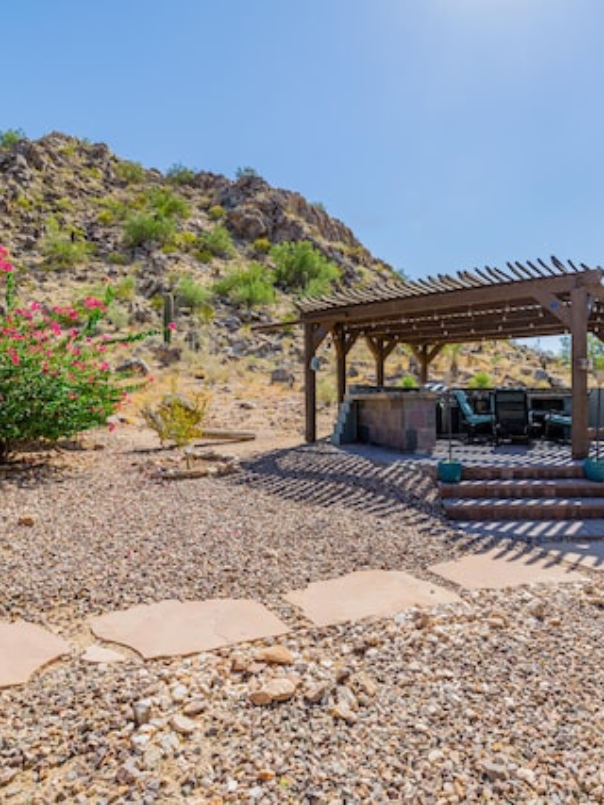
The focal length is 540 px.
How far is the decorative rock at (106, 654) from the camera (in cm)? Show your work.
Opposite edges: (81, 654), (127, 658)
Physical size ≈ 22.1 cm
Size in the image = √((127 − 81)² + (658 − 654)²) = 46 px
Depth = focal length × physical size ÷ size in the image = 540 × 22.1 ÷ 46 = 259.4 cm
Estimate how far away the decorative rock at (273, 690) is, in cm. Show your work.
Opposite edges: (249, 696), (297, 686)
Physical size ≈ 20.3 cm
Size in the image = √((297 − 249)² + (696 − 686)²) = 49 px
Depth = focal length × physical size ÷ size in the image = 540 × 20.3 ÷ 49 = 223.7 cm
